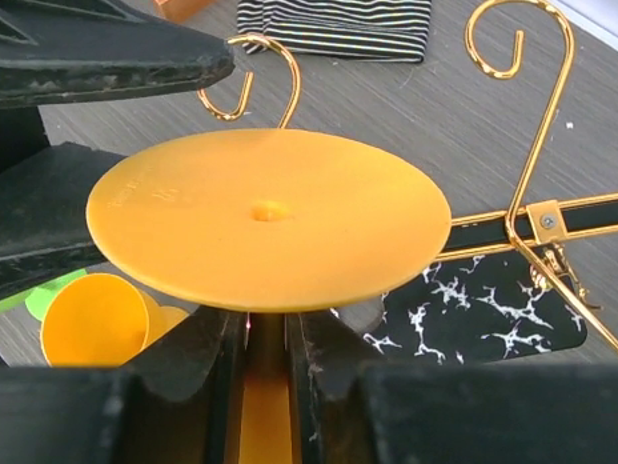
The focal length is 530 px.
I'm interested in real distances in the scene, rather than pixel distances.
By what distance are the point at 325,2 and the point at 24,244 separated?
565mm

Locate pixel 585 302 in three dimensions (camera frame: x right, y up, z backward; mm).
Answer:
(266, -67, -522)

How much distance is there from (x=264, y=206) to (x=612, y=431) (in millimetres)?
86

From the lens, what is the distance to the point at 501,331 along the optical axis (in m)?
0.504

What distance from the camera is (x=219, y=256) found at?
96 mm

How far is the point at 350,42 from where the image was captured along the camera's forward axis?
23.14 inches

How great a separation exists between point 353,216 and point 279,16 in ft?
1.795

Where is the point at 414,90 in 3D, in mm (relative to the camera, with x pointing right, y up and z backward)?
(118, 159, -589)

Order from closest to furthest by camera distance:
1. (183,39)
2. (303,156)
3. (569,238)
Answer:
(183,39) < (303,156) < (569,238)

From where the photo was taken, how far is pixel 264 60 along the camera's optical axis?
609 mm

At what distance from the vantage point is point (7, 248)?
0.116m

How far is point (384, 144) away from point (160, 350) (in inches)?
20.24

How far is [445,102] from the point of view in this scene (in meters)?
0.583

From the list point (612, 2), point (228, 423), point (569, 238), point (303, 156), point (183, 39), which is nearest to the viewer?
point (228, 423)

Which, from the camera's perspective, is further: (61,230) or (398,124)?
(398,124)

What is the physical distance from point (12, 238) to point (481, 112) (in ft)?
1.778

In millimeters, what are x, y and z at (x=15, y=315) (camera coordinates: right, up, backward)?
(-321, -91, -552)

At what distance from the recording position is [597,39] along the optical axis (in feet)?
1.941

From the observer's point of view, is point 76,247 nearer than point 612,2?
Yes

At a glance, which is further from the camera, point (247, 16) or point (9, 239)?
point (247, 16)

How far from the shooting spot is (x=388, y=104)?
0.586 metres

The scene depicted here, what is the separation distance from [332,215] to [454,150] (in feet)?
1.609

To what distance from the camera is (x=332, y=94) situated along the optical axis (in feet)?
1.947
